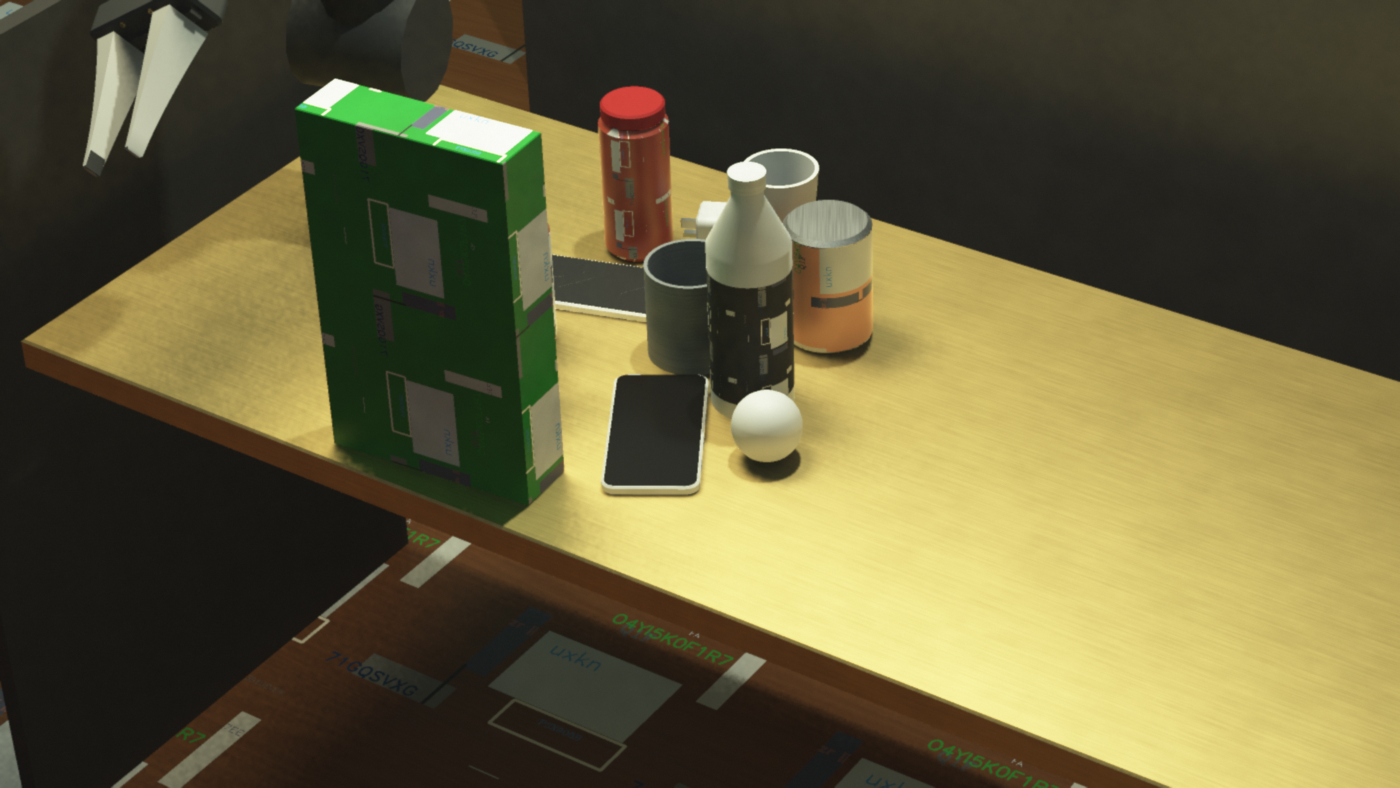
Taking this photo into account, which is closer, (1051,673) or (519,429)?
(1051,673)

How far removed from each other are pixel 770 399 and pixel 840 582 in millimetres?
180

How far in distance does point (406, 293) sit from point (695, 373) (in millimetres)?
300

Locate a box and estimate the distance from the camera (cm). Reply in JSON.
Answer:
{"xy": [433, 288], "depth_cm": 237.3}

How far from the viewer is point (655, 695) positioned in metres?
3.191

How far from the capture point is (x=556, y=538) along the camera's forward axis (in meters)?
2.407

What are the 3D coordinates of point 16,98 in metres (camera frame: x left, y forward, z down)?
(0.588, 2.697, -0.254)

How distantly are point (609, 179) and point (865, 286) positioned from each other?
0.855 feet

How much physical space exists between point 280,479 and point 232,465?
8.5 centimetres

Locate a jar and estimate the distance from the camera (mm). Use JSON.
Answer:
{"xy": [635, 172], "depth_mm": 2682}

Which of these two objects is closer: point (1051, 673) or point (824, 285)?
point (1051, 673)

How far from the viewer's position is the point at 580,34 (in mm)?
3139

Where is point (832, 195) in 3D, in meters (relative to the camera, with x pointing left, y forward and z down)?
(-0.129, 3.052, -0.193)

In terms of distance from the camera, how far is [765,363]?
2500 mm

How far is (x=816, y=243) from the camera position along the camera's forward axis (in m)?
2.547

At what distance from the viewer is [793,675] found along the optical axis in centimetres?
321.0

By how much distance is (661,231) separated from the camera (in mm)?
2725

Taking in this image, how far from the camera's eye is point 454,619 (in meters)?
3.305
